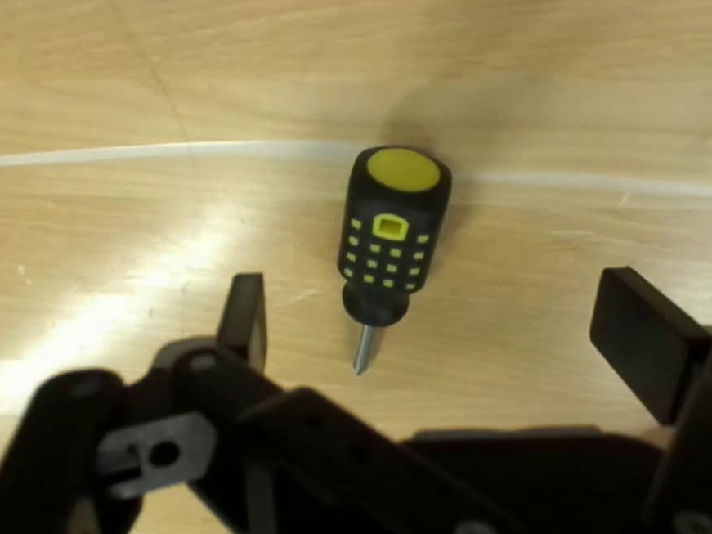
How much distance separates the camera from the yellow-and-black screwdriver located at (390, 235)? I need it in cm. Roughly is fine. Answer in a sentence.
The distance from the camera to the yellow-and-black screwdriver located at (390, 235) comes out to 20 cm.
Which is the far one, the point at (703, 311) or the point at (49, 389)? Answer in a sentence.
Looking at the point at (703, 311) and the point at (49, 389), the one further back is the point at (703, 311).
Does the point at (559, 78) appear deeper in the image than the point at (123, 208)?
no
